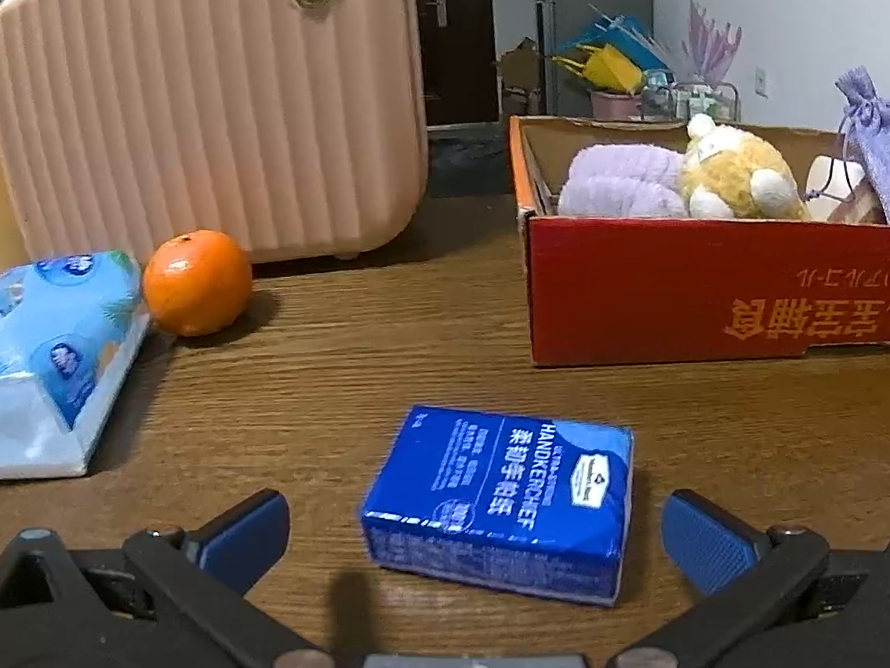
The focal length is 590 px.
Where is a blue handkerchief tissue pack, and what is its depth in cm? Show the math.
Pixel: (499, 503)
Edge pixels: (373, 481), (629, 519)
Span in the image = sqrt((629 - 373)^2 + (519 - 481)^2) = 259 px
Physical span ≈ 7.4 cm
Distance from the camera = focal length * physical span / span in the image = 590 * 7.4 / 259 = 16.9 cm
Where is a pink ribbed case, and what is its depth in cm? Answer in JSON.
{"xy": [206, 86], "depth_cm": 28.9}
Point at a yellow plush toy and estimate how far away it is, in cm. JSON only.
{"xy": [735, 172], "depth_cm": 22.3}
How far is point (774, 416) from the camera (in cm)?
21.7
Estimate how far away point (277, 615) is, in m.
0.156
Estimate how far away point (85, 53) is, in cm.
26.6
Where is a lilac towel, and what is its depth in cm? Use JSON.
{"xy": [623, 184], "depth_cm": 30.9}
